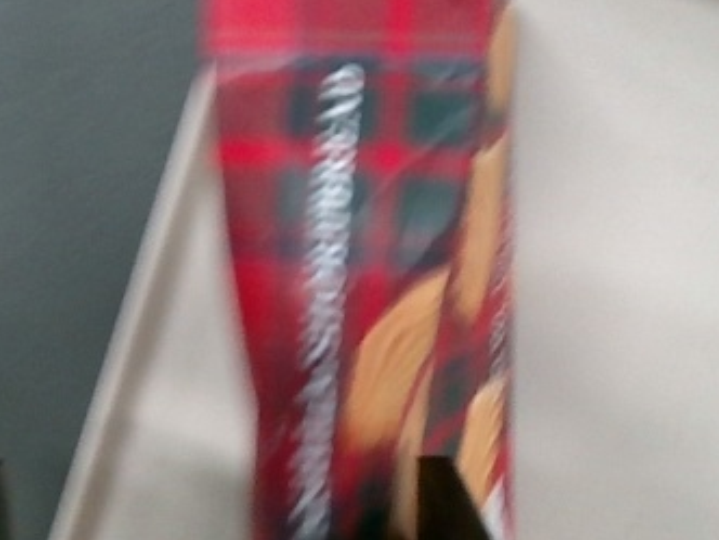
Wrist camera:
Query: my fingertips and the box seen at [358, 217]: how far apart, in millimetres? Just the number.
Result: 65
